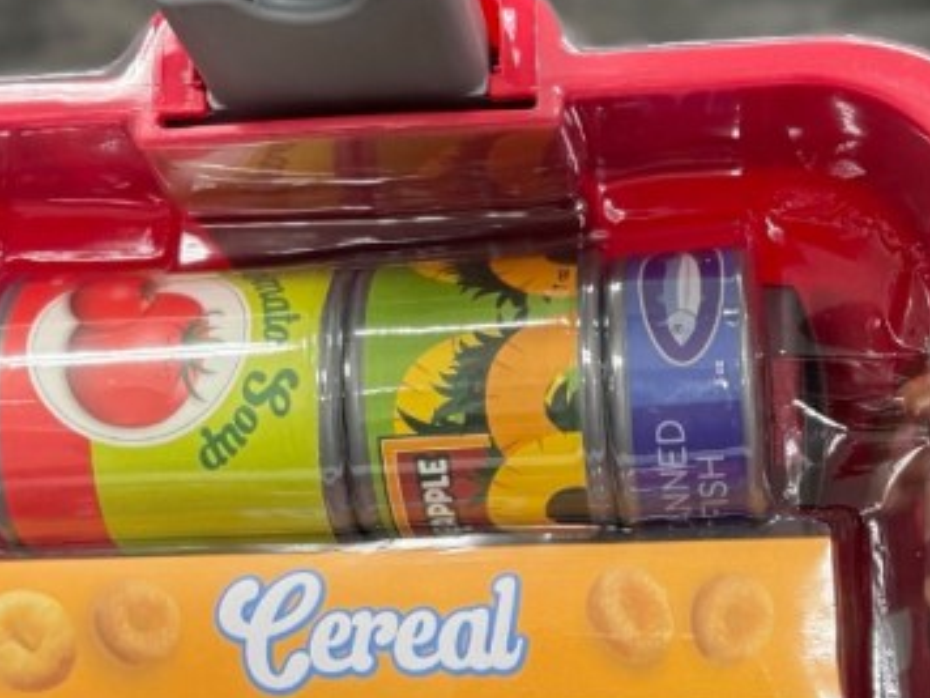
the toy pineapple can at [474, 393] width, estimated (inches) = 2
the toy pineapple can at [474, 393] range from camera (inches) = 21
